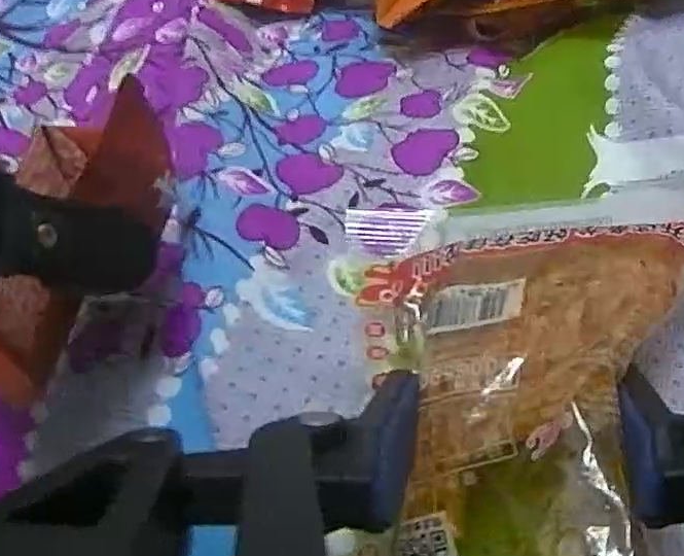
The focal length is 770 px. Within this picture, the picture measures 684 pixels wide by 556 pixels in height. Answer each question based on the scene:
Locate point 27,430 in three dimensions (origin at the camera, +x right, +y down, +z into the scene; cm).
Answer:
(-9.6, 4.6, 21.3)

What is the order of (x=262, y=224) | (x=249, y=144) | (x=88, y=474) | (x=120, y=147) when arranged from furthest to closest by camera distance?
(x=249, y=144)
(x=262, y=224)
(x=120, y=147)
(x=88, y=474)

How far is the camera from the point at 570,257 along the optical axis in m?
0.151

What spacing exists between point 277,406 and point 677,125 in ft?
0.476

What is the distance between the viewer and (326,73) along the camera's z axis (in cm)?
28.9

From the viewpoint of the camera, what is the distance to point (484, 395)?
0.139m

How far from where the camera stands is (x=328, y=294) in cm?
21.1

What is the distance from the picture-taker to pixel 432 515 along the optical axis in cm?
13.4

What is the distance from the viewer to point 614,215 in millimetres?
163

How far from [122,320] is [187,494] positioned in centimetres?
14.1

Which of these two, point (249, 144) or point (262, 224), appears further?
point (249, 144)

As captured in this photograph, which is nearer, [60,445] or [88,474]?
[88,474]

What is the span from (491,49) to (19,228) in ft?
0.644

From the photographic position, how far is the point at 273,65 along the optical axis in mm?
301

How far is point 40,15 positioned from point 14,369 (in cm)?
27.3

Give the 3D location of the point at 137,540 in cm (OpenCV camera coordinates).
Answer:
(-2.2, 2.7, 7.4)

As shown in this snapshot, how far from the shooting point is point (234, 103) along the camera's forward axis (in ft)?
0.883

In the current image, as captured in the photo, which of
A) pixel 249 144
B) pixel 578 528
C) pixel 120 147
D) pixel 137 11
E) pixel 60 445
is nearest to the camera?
pixel 578 528

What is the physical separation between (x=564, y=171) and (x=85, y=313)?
0.508ft

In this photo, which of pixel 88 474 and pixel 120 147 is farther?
pixel 120 147

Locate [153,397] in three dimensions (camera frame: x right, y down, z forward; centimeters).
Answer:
(-5.3, 3.4, 20.8)

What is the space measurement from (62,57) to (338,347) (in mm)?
249

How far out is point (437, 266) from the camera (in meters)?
0.163
